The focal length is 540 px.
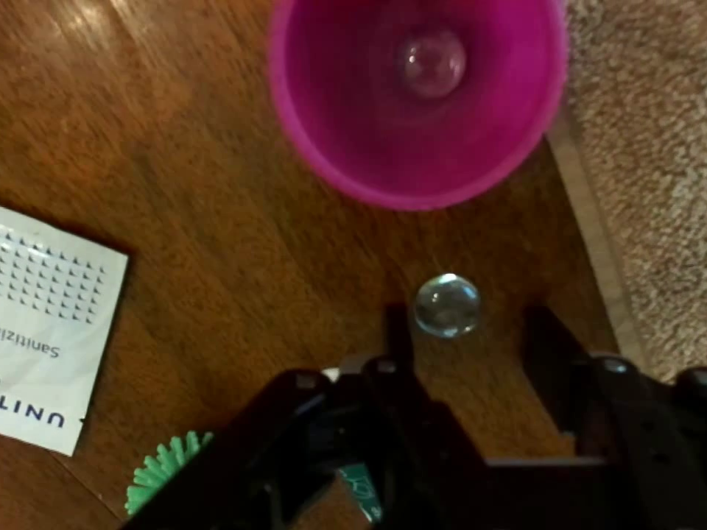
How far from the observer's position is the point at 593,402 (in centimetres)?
11.0

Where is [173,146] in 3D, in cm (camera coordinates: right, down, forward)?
(-4.9, -3.2, 14.9)

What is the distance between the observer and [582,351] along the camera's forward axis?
13.3cm

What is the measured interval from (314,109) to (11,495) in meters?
0.186

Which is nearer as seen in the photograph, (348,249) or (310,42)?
(310,42)

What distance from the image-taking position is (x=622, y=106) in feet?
0.453

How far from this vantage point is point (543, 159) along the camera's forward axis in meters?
0.146

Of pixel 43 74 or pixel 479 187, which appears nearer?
pixel 479 187

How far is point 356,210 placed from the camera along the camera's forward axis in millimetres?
154

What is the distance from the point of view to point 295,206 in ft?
0.505

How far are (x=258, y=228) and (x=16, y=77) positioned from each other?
0.237 feet

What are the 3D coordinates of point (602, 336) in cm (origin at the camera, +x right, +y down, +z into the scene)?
(7.8, 2.3, 16.6)

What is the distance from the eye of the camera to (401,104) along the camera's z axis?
139 millimetres

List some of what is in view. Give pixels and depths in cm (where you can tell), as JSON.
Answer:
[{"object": "pink bowl", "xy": [414, 166], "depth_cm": 13.1}, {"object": "wipe packet", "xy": [8, 316], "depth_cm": 16.9}, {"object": "clear glass pebble", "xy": [446, 305]}]

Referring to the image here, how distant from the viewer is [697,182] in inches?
5.71

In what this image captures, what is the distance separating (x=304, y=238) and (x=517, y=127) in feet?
0.224

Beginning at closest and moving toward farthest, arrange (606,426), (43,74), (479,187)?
(606,426), (479,187), (43,74)

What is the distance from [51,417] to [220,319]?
0.070 meters
